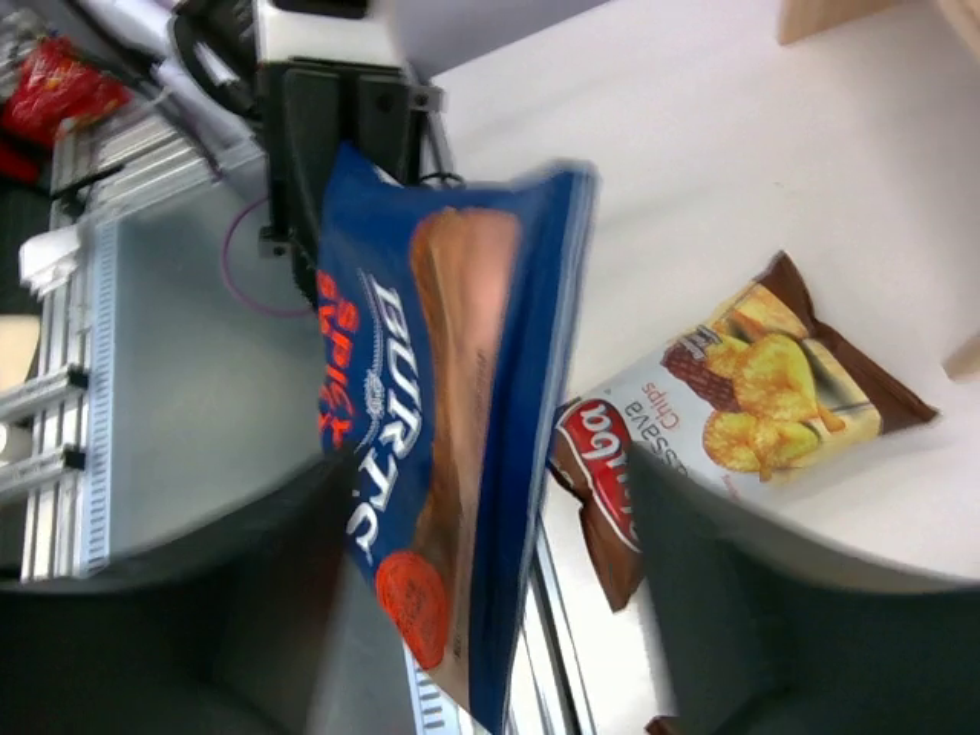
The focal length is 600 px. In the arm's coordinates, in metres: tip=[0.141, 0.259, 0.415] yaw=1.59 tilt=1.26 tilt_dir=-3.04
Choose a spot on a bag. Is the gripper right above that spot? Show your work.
Bag: pixel (447, 290)
Spot straight below the gripper: (488, 452)
Gap right in the picture ≈ 0.004 m
Gap up in the picture ≈ 0.022 m
Picture right, in the arm's axes = (cos(yaw), sin(yaw)) = (cos(1.59), sin(1.59)) = (-0.019, 1.000)
Picture up, in the arm's axes = (-sin(yaw), cos(yaw)) = (-1.000, -0.019)
Move = gap right × picture right + gap up × picture up = 0.004 × (-0.019, 1.000) + 0.022 × (-1.000, -0.019) = (-0.022, 0.004) m
New position = tip + move = (0.141, 0.259) + (-0.022, 0.004) = (0.119, 0.263) m
Length of the move = √((-0.022)² + 0.004²) = 0.022 m
Lined up (within 0.02 m)? 0.022 ≥ 0.02, so no
